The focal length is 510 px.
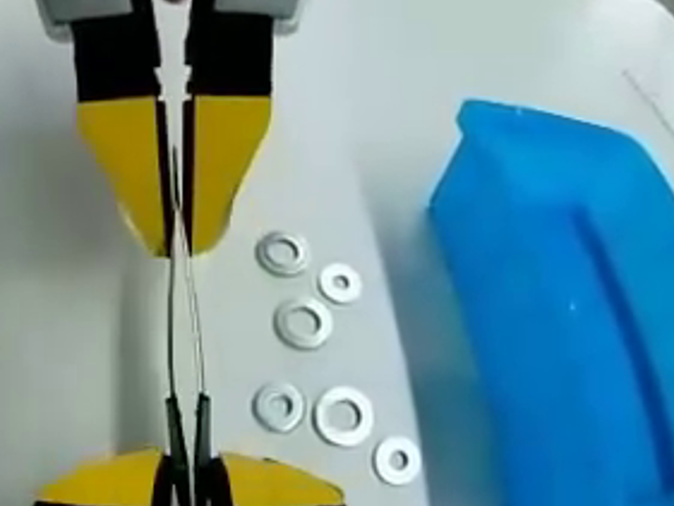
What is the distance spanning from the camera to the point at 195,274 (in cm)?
16.8

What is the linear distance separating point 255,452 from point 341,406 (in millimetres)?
31

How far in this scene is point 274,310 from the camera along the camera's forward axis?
17.0 cm

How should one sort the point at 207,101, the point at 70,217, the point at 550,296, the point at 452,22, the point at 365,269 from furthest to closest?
1. the point at 452,22
2. the point at 365,269
3. the point at 70,217
4. the point at 550,296
5. the point at 207,101

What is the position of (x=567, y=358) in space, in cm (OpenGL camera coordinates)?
(6.7, -2.9, -13.3)

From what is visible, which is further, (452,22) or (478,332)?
(452,22)

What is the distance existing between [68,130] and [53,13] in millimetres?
99

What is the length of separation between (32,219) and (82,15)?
0.088 metres

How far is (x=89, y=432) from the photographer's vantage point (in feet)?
0.414

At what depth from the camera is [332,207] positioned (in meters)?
0.206

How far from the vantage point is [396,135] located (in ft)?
0.815

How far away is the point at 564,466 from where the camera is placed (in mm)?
128

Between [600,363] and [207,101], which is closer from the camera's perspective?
[207,101]

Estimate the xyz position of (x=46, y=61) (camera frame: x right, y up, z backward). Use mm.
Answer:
(-143, 99, -214)

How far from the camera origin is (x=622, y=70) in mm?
438

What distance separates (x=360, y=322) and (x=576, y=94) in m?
0.293

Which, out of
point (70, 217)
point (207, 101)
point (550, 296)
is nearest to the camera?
point (207, 101)

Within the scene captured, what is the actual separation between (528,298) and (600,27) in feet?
1.722

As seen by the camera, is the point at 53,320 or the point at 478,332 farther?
the point at 478,332

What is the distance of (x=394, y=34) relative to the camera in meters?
0.317

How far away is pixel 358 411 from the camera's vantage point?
0.516ft

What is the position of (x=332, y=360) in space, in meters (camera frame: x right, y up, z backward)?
(-0.001, -0.035, -0.165)

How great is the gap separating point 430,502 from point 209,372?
8.2 cm
